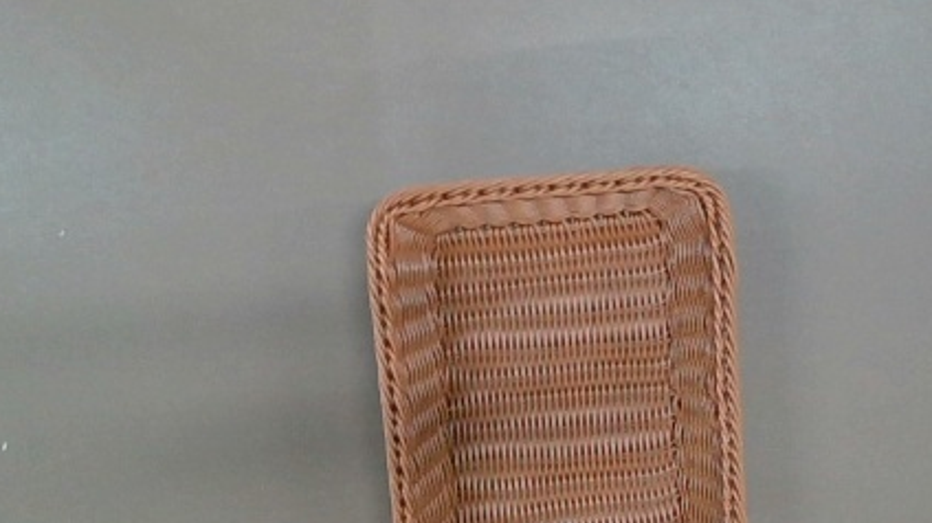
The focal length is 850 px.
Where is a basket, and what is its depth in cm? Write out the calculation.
Position in the image: (557, 310)
Opposite edges: (385, 430), (736, 402)
Size in the image = √((736 − 385)² + (430 − 402)²) = 352 px
Actual size ≈ 23.9 cm
Depth = focal length × actual size ÷ size in the image = 850 × 23.9 ÷ 352 = 57.7 cm
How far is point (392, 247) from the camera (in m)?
0.588
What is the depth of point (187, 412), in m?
0.644
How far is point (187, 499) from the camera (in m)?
0.650
